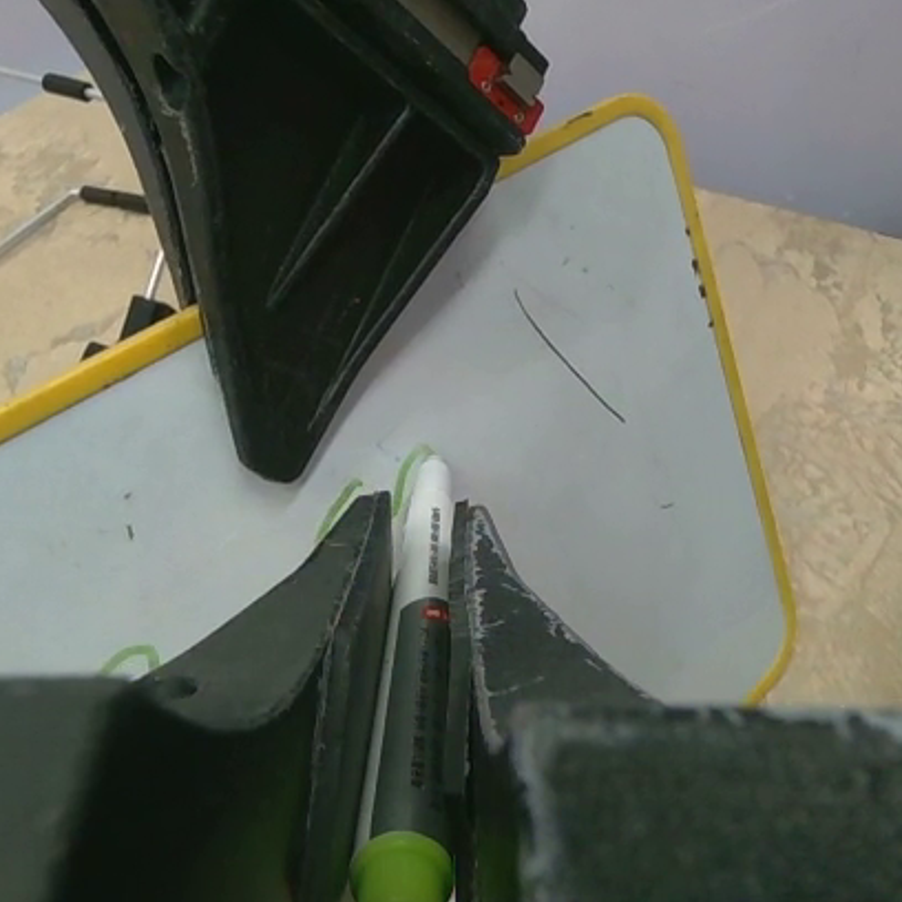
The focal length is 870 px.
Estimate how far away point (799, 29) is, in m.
0.50
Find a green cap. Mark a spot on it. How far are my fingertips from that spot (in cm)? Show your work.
Where the fingertips would meet: at (421, 529), depth ≈ 14.8 cm
Green cap: at (403, 872), depth ≈ 8.5 cm
Ahead = object depth − fingertip depth = 8.5 − 14.8 = -6.3 cm
Right of the fingertips ≈ 0.2 cm
Down from the fingertips ≈ 2.4 cm
Distance = √(ahead² + right² + down²) = √((-6.3)² + 0.2² + 2.4²) = 6.7 cm
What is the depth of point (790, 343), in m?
0.44
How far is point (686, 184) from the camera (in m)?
0.25
